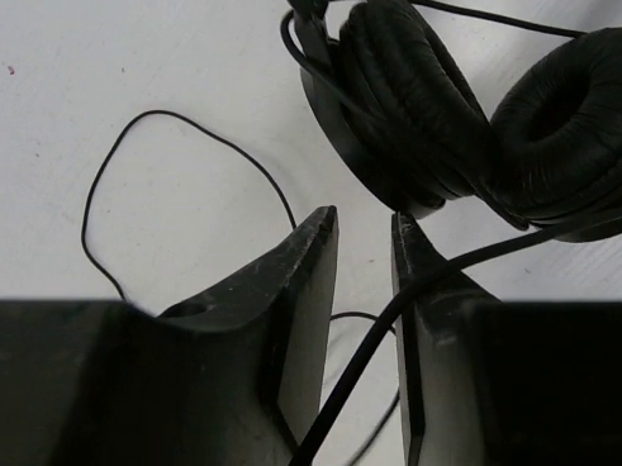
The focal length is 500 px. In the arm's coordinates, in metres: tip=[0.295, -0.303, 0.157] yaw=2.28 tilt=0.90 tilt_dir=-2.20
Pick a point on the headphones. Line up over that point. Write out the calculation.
Headphones: pixel (606, 127)
Where the gripper would land: (440, 192)
Error right in the picture ≈ 0.067 m
Error up in the picture ≈ 0.028 m
Picture right, in the arm's axes = (cos(yaw), sin(yaw)) = (cos(2.28), sin(2.28)) = (-0.651, 0.759)
Picture up, in the arm's axes = (-sin(yaw), cos(yaw)) = (-0.759, -0.651)
Move = error right · picture right + error up · picture up = 0.067 · (-0.651, 0.759) + 0.028 · (-0.759, -0.651) = (-0.065, 0.033) m
New position = tip + move = (0.295, -0.303) + (-0.065, 0.033) = (0.230, -0.270) m
Length of the move = √((-0.065)² + 0.033²) = 0.073 m
Lined up to begin with (within 0.02 m)? 0.073 ≥ 0.02, so no
